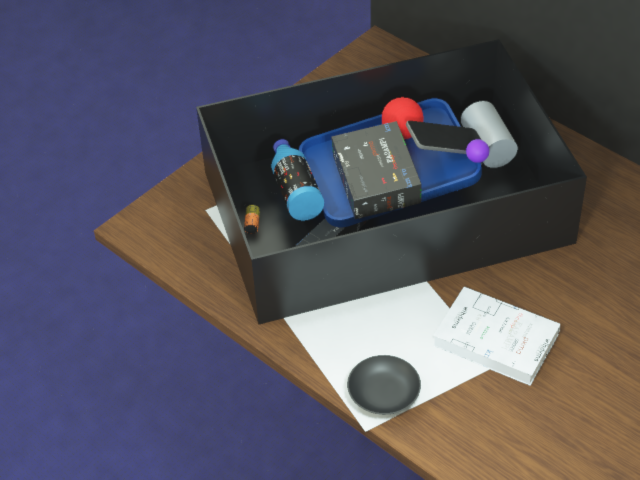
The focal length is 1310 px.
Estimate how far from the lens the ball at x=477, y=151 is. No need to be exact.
I'd estimate 237 centimeters.
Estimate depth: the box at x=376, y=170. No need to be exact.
Estimated at 234 centimeters.
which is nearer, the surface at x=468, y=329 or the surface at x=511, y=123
I'd say the surface at x=468, y=329.
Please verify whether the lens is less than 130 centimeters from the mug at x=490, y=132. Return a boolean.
False
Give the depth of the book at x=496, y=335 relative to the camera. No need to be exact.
Somewhere near 222 centimeters.
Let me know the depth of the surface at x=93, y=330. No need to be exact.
The depth is 349 centimeters.
